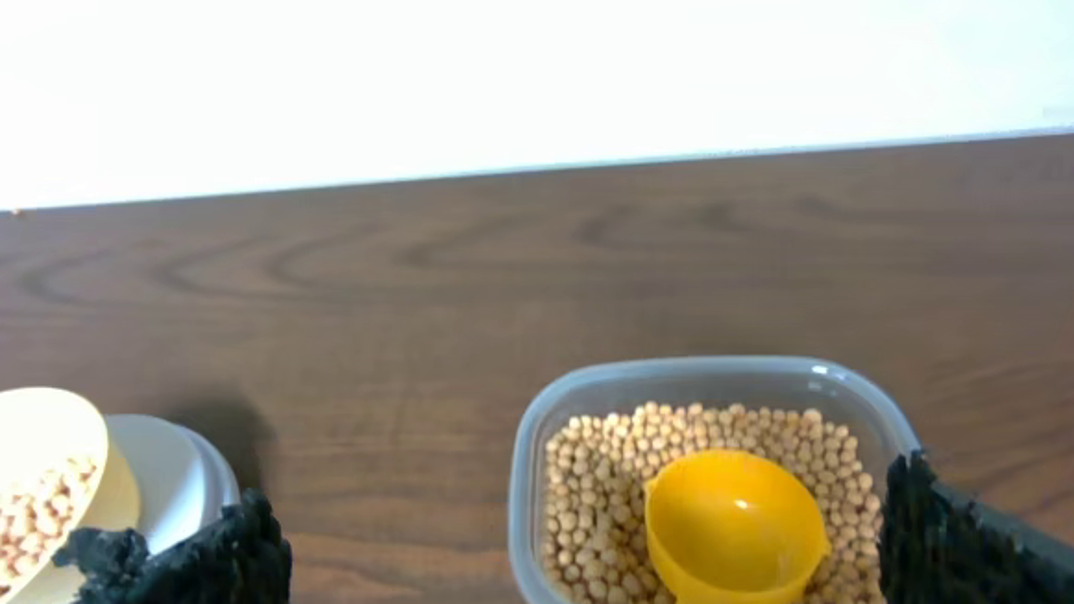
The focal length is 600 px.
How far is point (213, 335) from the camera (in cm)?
41.8
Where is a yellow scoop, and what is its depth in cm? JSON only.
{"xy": [740, 547], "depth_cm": 23.7}
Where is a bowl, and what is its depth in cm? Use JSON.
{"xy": [781, 381], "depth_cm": 27.1}
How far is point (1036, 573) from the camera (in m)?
0.063
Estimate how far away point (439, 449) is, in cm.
33.9
